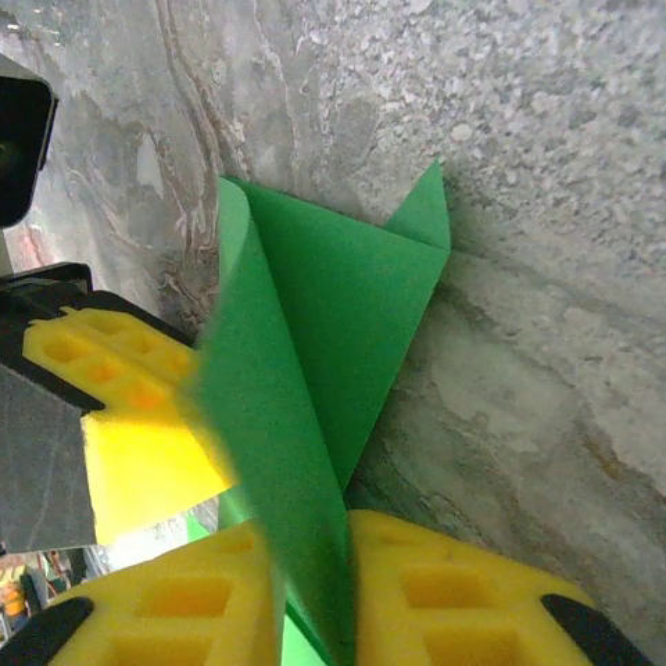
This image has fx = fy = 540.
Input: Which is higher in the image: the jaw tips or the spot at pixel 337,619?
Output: the jaw tips
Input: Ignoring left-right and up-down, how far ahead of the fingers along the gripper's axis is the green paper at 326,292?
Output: 26 millimetres
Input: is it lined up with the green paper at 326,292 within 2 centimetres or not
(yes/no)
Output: no
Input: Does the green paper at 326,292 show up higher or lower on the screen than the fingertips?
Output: higher
